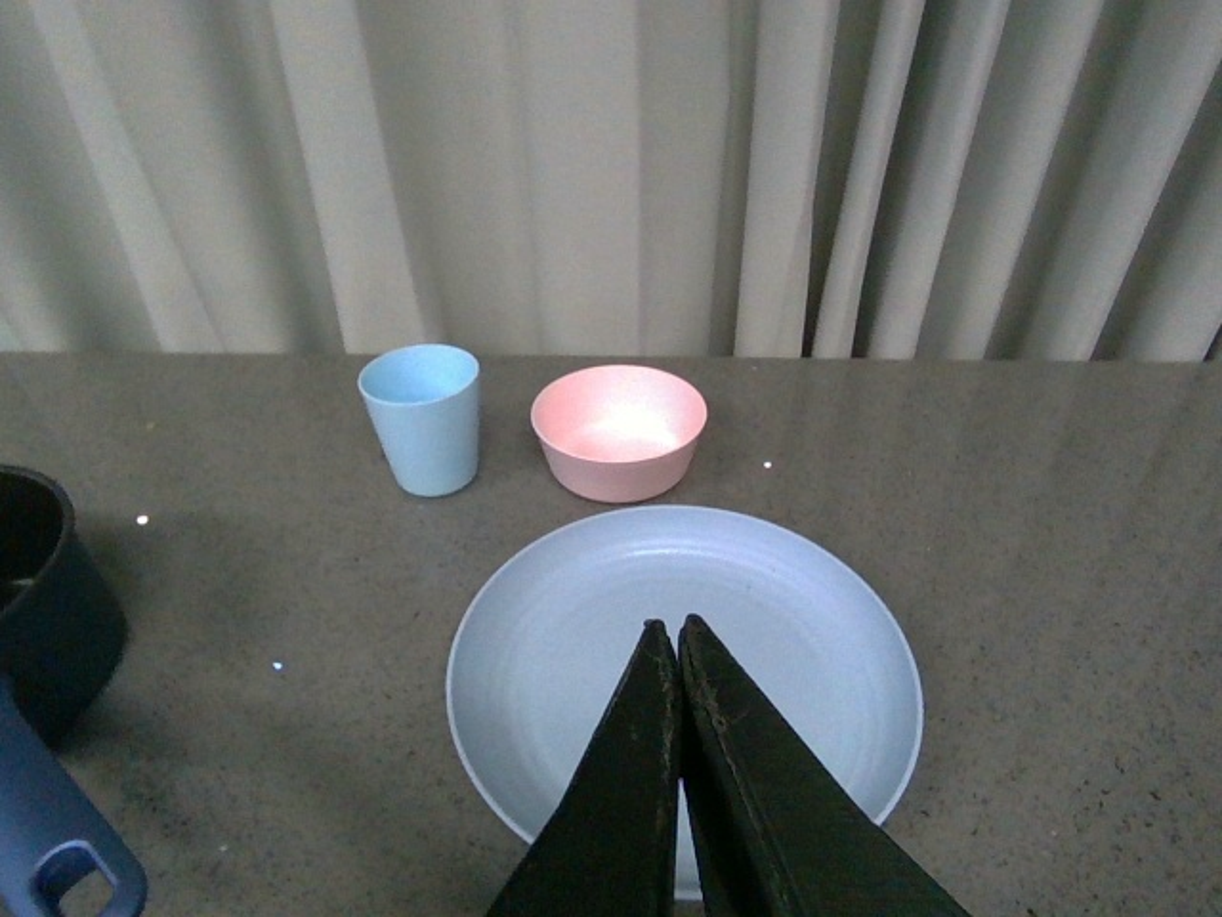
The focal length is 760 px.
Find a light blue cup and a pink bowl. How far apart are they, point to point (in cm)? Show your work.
Light blue cup: pixel (401, 383), depth ≈ 51.8 cm
Pink bowl: pixel (617, 428), depth ≈ 57.1 cm
Gap across the image ≈ 15.0 cm
Depth gap = 57.1 − 51.8 = 5.3 cm
Distance = √(gap across the image² + depth gap²) = √(15.0² + 5.3²) = 15.9 cm
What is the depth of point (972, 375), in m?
0.662
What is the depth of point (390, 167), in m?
0.580
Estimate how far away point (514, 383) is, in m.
0.654
